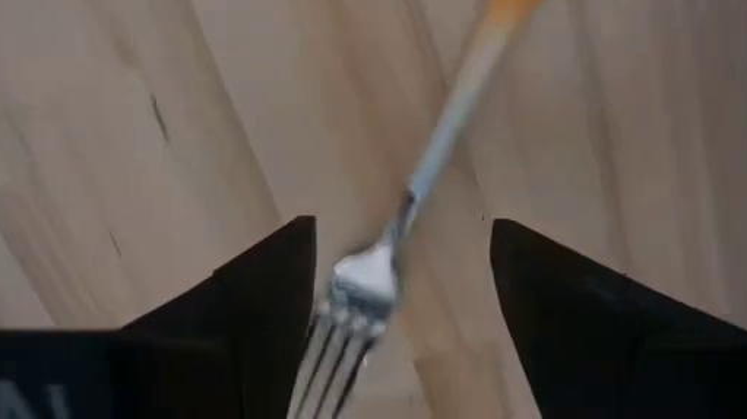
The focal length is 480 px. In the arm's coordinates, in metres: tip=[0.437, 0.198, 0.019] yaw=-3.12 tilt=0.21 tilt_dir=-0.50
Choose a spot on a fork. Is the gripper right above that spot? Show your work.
Fork: pixel (433, 164)
Spot straight below the gripper: (421, 215)
Offset right in the picture ≈ 0.002 m
Offset up in the picture ≈ 0.015 m
Picture right, in the arm's axes = (cos(yaw), sin(yaw)) = (cos(-3.12), sin(-3.12)) = (-1.000, -0.022)
Picture up, in the arm's axes = (-sin(yaw), cos(yaw)) = (0.022, -1.000)
Move = offset right * picture right + offset up * picture up = 0.002 * (-1.000, -0.022) + 0.015 * (0.022, -1.000) = (-0.002, -0.015) m
New position = tip + move = (0.437, 0.198) + (-0.002, -0.015) = (0.435, 0.183) m
Length of the move = sqrt((-0.002)^2 + (-0.015)^2) = 0.015 m
Lined up (within 0.02 m)? 0.015 < 0.02, so yes
